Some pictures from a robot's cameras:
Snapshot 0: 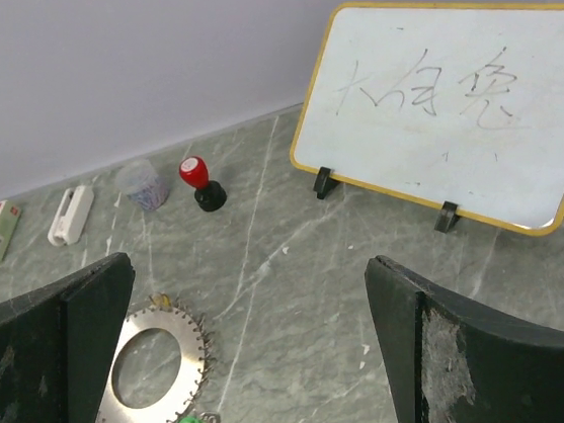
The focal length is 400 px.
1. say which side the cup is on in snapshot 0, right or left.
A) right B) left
B)
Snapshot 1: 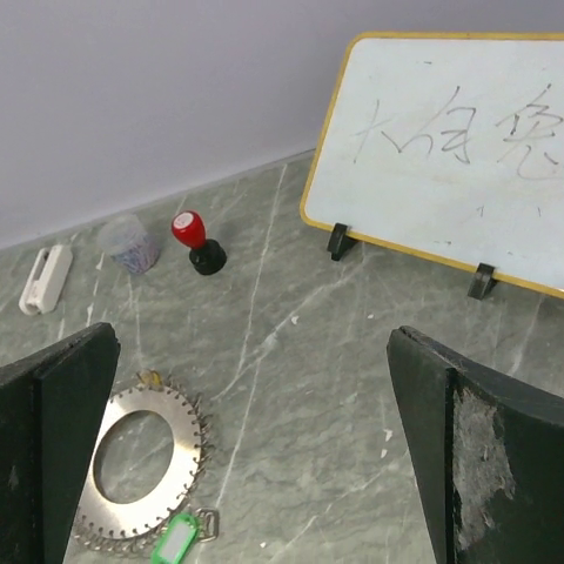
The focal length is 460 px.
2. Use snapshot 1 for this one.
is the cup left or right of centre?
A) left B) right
A)
